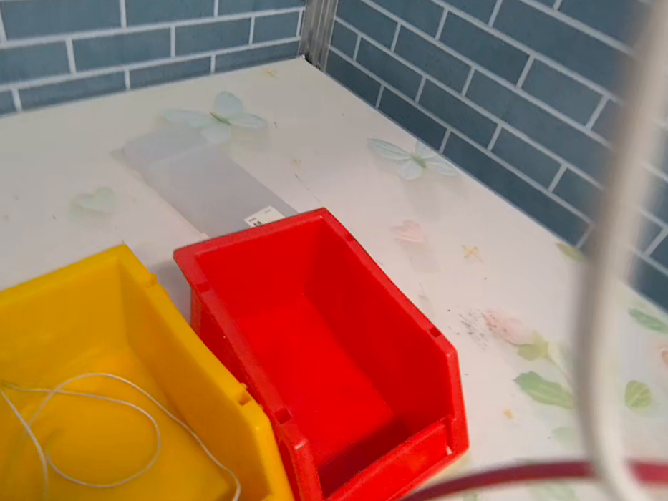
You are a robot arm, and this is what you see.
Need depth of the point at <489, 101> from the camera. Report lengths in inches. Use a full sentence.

The image puts the point at <489, 101> at a depth of 24 inches.

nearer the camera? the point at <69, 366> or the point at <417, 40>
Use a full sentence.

The nearer to the camera, of the point at <69, 366> and the point at <417, 40>, is the point at <69, 366>.

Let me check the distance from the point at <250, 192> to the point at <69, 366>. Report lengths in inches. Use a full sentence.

The straight-line distance between the point at <250, 192> and the point at <69, 366> is 8 inches.

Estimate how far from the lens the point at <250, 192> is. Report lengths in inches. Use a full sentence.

Seen from the camera, the point at <250, 192> lies at a depth of 17 inches.

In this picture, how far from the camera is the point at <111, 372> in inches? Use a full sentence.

The scene depth at the point at <111, 372> is 12 inches.

